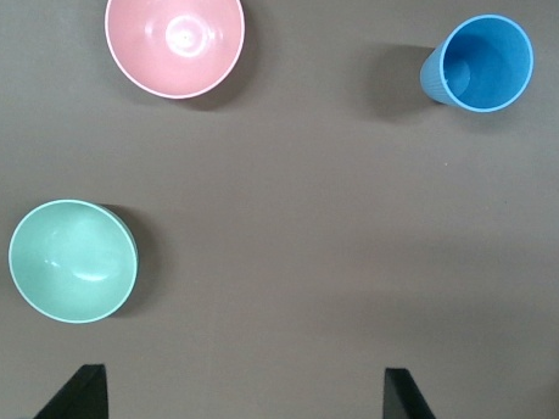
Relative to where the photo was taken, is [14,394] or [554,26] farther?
[14,394]

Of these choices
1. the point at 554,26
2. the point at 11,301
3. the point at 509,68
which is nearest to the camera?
the point at 509,68

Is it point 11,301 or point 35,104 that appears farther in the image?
point 11,301

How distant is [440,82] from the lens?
414 mm

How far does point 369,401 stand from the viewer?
1.877 feet

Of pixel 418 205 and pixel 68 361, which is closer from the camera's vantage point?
pixel 418 205

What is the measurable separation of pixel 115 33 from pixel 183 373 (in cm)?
38.9

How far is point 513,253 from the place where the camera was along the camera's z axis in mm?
539

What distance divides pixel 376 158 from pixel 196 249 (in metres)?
0.228

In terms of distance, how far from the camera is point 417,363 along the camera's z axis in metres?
0.563

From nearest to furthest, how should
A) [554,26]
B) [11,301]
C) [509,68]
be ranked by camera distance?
[509,68]
[554,26]
[11,301]

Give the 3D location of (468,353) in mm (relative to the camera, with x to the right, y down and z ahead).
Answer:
(225, 172, 560)

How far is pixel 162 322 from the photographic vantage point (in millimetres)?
559

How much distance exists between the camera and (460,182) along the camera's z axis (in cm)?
52.7

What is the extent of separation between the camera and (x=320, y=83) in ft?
1.675

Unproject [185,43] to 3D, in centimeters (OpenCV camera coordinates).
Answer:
(-9.9, -17.6, 49.6)

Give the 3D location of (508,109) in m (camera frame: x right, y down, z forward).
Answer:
(0.251, -0.110, 0.513)

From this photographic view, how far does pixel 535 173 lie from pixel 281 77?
302 mm

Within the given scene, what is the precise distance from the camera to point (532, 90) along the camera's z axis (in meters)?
0.509

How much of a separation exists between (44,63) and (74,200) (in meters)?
0.156

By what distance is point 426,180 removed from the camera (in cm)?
52.7

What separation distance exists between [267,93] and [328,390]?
0.358 metres

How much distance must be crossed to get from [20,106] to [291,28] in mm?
311
